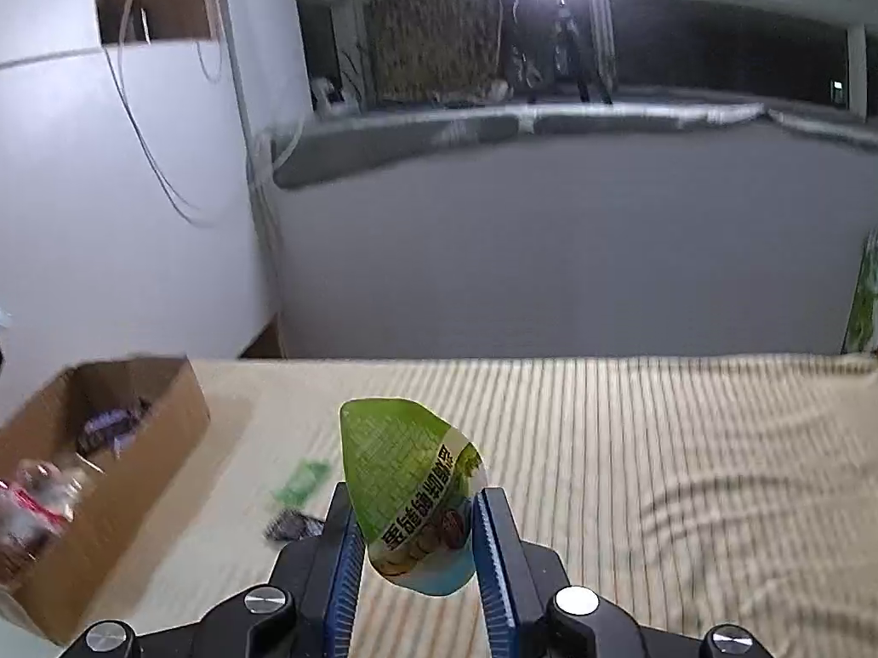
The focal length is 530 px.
Prompt: Dragging the cardboard box seen at (53, 595) to the left in the image: toward the centre or away from the centre?
Response: away from the centre

Prompt: Which side of centre, left or right, is the only one the part of the cardboard box seen at (53, 595) is absent from?
Response: right

